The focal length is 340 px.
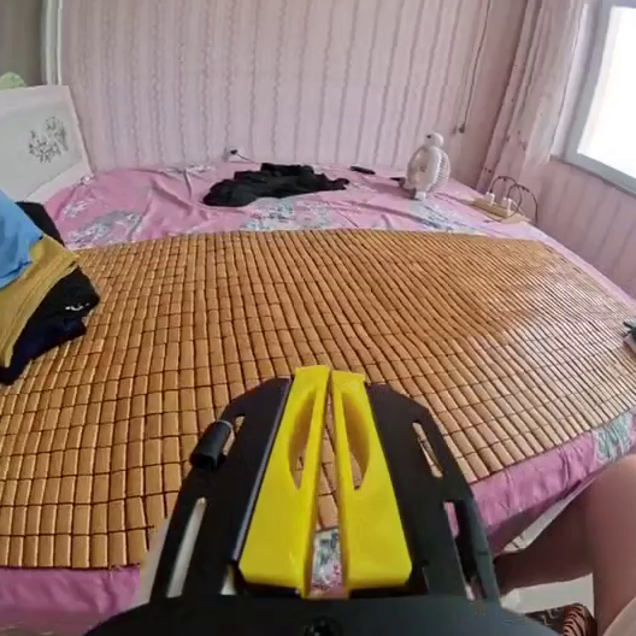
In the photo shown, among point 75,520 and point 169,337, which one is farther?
point 169,337

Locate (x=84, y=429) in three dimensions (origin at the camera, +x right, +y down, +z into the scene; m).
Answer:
(-0.433, 0.189, 0.519)

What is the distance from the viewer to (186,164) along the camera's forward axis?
234.5 cm

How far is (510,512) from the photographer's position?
497 mm

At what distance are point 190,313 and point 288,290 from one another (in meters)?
0.276

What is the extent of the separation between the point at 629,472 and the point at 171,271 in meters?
1.293

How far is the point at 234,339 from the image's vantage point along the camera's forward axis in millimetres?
762

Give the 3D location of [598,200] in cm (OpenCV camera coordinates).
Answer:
(214.3, -100.2, 203.3)

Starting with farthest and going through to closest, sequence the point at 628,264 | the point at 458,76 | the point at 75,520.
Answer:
the point at 458,76, the point at 628,264, the point at 75,520

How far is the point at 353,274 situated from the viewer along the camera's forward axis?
42.60 inches

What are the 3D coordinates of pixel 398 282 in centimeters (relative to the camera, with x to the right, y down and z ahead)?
(25.4, -11.7, 106.8)

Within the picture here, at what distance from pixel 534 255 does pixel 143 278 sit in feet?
5.608

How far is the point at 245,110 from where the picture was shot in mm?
2273

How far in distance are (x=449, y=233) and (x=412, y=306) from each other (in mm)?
779

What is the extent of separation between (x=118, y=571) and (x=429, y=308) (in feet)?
3.115

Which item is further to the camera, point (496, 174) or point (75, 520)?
point (496, 174)

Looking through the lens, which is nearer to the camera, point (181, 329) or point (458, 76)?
point (181, 329)

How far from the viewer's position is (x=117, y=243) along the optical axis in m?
1.167

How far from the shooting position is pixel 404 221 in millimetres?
1591

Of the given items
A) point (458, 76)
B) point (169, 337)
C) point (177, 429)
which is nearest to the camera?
point (177, 429)

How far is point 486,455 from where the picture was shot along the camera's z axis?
547 mm

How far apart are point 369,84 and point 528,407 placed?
2637mm

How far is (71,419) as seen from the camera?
1.744 feet
